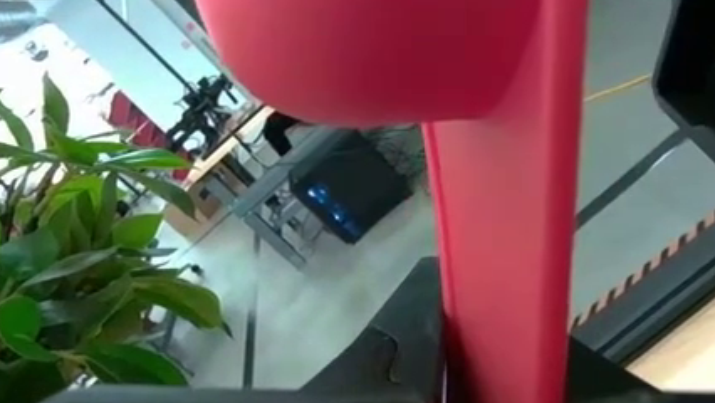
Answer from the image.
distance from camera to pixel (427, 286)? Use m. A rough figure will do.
0.1 meters
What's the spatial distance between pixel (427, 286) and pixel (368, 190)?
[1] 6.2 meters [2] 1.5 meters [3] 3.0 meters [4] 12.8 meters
3
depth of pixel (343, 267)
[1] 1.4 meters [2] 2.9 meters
2
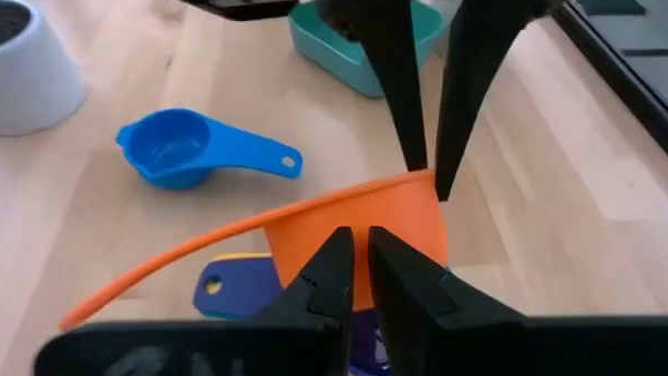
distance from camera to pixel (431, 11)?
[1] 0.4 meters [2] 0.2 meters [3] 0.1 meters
1
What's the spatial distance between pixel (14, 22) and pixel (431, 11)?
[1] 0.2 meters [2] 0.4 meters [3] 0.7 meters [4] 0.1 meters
2
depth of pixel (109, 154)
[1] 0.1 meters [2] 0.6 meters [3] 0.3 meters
3
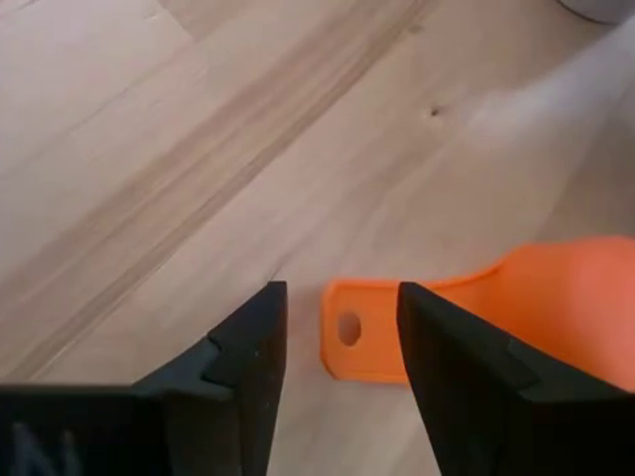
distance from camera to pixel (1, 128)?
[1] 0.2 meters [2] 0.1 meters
2
